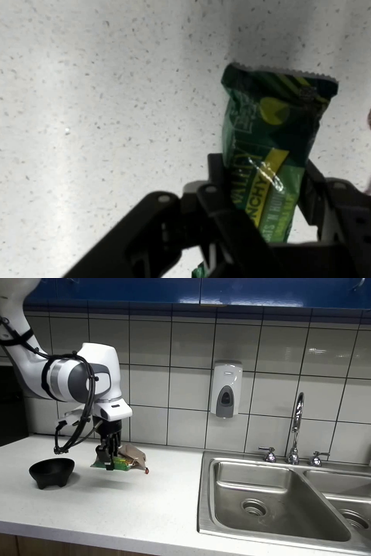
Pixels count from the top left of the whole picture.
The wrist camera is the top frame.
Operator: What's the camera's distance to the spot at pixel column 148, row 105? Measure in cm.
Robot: 23.4 cm
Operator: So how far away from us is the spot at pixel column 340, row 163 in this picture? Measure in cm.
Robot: 27.4 cm
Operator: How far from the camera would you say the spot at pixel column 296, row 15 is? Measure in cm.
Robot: 22.4 cm
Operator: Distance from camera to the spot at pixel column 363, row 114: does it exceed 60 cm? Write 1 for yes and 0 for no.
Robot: 0
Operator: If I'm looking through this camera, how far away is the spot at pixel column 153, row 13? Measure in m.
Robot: 0.212 m
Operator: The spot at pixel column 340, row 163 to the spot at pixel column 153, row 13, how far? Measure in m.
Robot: 0.200 m
